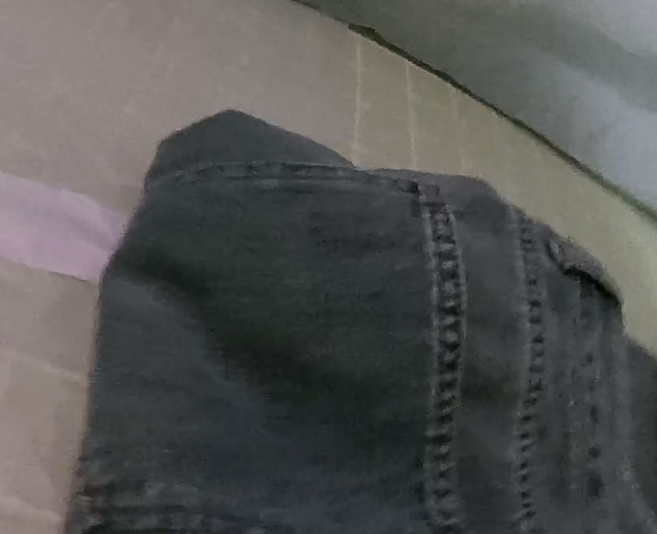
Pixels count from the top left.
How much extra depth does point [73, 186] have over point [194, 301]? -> About 5.0 cm further away.
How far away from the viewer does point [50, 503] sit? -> Looks like 16.0 cm.
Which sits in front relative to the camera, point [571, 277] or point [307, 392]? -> Pretty sure it's point [307, 392].
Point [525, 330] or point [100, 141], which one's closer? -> That would be point [525, 330].
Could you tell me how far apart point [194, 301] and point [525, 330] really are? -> Estimated: 11.1 cm.
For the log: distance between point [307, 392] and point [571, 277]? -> ~12.0 cm
